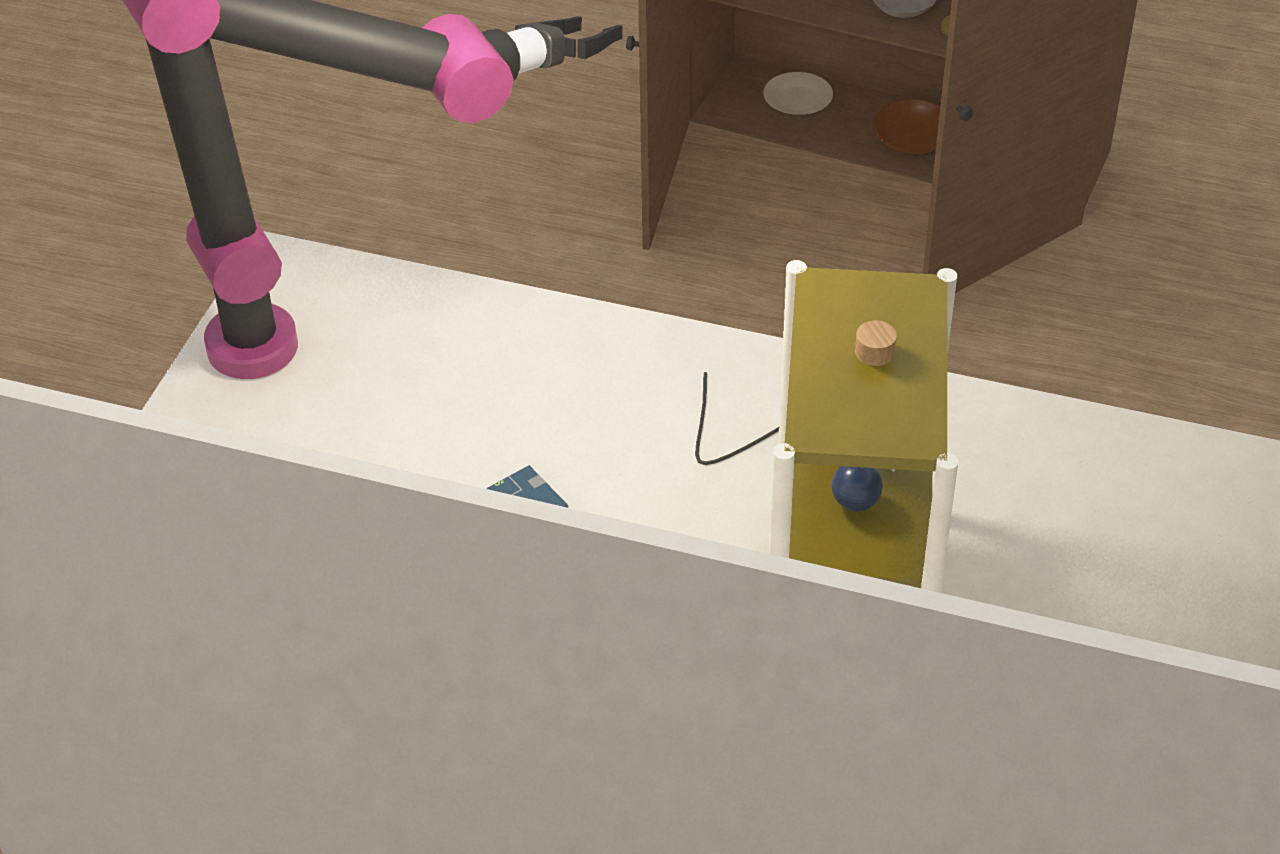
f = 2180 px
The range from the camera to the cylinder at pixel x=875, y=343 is 2.30 m.
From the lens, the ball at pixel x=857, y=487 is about 2.39 m away.
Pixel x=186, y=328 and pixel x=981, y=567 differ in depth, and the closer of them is pixel x=981, y=567.
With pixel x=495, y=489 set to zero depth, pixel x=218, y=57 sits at 2.07 m.
